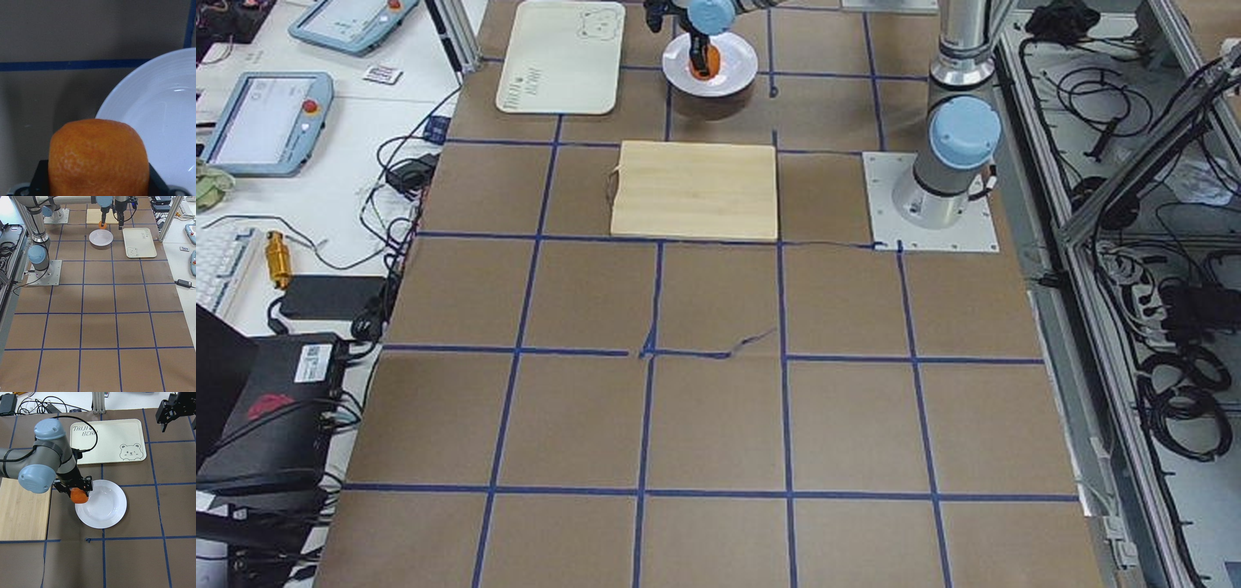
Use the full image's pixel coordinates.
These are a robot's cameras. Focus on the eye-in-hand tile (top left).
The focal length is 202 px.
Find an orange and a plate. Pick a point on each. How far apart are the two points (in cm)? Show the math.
Orange: pixel (97, 164), depth ≈ 11.5 cm
Plate: pixel (170, 118), depth ≈ 25.2 cm
Difference across the image ≈ 10.7 cm
Depth difference = 25.2 - 11.5 = 13.7 cm
Total distance = √(difference across the image² + depth difference²) = √(10.7² + 13.7²) = 17.4 cm
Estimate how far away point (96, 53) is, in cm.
22.8
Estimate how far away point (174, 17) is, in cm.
22.4
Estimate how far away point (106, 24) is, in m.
0.219
